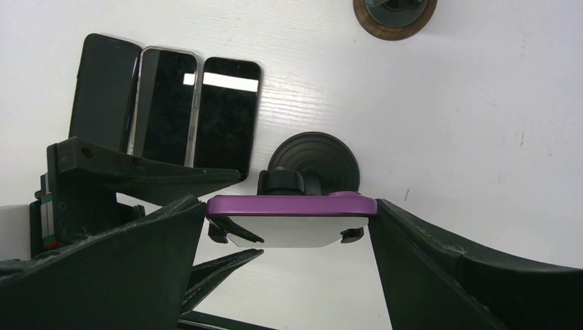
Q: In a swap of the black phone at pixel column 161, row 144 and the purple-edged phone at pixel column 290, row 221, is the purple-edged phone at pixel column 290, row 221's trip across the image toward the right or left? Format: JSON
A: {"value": "left"}
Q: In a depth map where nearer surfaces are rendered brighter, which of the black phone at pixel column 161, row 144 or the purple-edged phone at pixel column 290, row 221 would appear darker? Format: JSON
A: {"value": "the black phone"}
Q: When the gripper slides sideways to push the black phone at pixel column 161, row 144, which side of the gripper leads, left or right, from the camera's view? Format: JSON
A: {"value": "left"}
